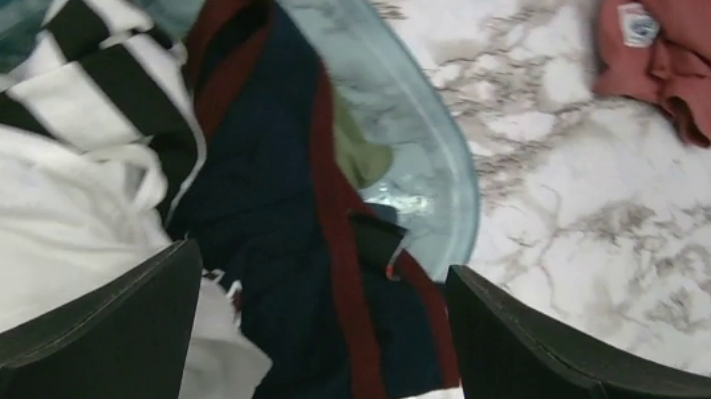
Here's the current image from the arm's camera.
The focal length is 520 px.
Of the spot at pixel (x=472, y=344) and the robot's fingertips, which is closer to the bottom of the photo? the spot at pixel (x=472, y=344)
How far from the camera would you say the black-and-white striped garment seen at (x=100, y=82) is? 0.163 m
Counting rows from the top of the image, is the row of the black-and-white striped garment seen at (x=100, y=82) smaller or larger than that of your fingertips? smaller
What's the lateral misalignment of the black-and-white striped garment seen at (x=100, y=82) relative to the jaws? left by 0.070 m
